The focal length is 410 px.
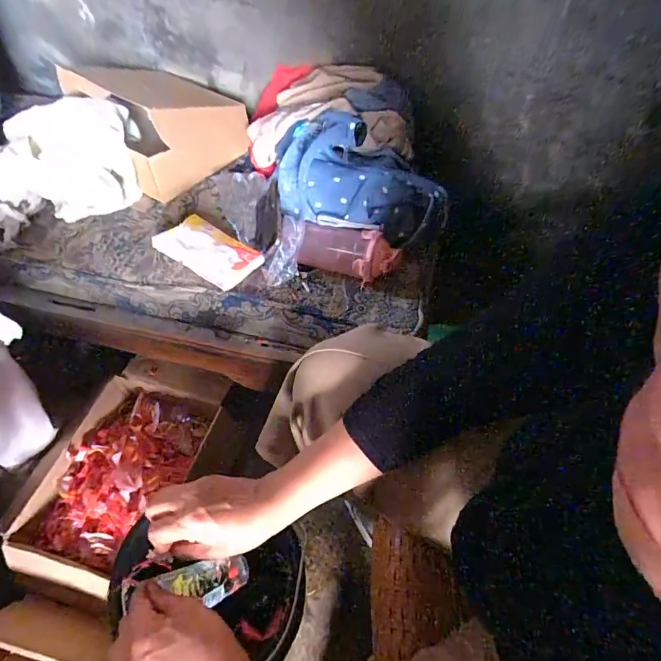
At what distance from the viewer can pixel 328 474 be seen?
401mm

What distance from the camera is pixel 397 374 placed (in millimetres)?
457

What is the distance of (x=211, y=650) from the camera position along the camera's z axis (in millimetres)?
323

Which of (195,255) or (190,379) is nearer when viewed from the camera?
(195,255)

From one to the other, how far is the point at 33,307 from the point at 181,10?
63.4 centimetres

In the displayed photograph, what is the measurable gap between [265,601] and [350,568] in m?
0.216

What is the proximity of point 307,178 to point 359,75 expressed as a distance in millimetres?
219

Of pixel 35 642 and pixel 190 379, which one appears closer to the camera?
pixel 35 642

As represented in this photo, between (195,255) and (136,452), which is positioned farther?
(136,452)

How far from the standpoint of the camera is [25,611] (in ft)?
2.123

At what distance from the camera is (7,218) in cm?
70.9

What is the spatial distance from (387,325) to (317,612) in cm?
53.5

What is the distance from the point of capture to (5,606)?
648 mm

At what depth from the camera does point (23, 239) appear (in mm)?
728

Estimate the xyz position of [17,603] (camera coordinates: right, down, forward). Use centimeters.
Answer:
(-52.2, 45.5, 65.9)

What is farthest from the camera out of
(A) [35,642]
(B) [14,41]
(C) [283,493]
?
(B) [14,41]

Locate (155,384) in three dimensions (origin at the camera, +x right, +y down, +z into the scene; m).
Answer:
(-0.363, 0.112, 0.838)

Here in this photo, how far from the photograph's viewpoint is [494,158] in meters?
0.775

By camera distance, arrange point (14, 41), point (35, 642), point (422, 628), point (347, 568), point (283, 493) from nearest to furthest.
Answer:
point (283, 493) < point (422, 628) < point (35, 642) < point (347, 568) < point (14, 41)

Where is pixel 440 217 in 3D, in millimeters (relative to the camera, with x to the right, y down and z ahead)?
(185, -191, 703)

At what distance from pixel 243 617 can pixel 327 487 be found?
1.194 feet

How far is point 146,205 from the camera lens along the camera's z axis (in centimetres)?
80.5

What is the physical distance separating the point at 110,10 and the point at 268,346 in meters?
0.749
